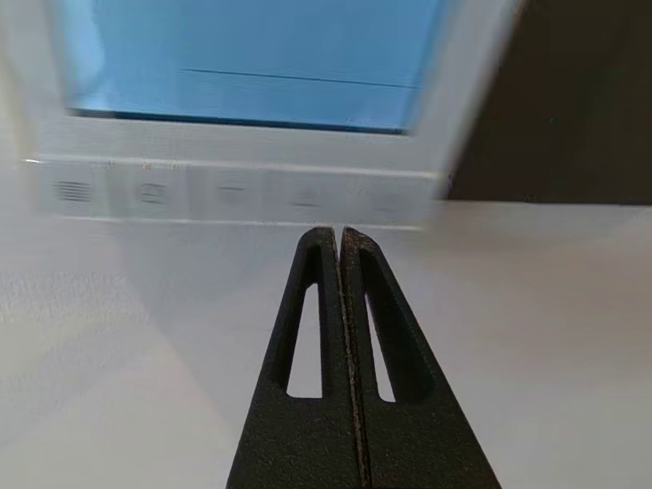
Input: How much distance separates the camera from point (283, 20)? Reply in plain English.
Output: Along the camera's viewing axis, point (283, 20) is 8.9 centimeters out.
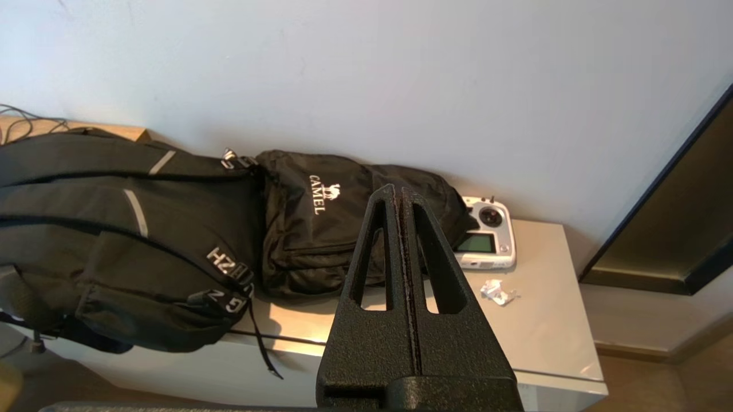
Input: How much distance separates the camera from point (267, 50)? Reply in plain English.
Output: Along the camera's viewing axis, point (267, 50) is 60.7 centimeters out.
